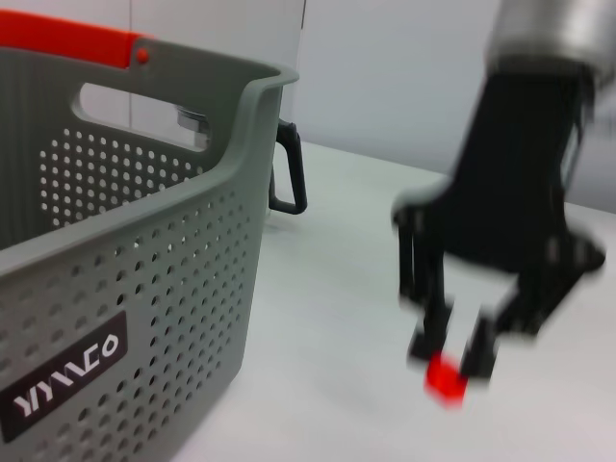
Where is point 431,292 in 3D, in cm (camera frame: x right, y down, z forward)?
(6.9, 3.1, 31.2)

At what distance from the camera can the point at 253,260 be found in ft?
1.10

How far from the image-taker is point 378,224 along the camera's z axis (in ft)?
2.16

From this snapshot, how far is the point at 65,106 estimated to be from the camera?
0.41 meters

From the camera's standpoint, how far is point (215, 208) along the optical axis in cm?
27.1

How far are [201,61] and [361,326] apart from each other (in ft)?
0.75

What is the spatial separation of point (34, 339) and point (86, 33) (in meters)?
0.26

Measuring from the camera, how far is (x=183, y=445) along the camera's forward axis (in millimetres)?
318

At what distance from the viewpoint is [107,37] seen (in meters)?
0.38

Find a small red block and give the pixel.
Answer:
(446,377)

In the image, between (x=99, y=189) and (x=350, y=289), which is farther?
(x=350, y=289)

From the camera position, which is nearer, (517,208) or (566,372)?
(517,208)

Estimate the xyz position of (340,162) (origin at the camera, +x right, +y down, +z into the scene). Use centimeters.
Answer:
(5.8, -10.8, 87.4)

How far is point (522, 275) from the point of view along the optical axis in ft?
0.93

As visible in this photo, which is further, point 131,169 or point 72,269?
point 131,169

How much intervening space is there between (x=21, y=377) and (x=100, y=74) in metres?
0.26

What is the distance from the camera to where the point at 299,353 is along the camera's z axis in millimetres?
413

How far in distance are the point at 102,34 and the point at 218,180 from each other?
0.19m
